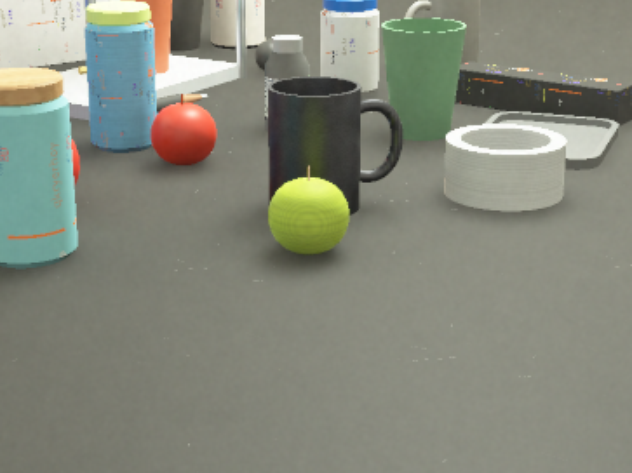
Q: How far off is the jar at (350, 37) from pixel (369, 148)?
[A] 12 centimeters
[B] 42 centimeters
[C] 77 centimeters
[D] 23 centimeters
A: [D]
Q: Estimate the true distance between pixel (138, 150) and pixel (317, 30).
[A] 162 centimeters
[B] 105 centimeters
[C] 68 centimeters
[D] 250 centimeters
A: [C]
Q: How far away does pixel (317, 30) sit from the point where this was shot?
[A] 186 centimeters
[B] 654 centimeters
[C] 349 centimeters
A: [A]
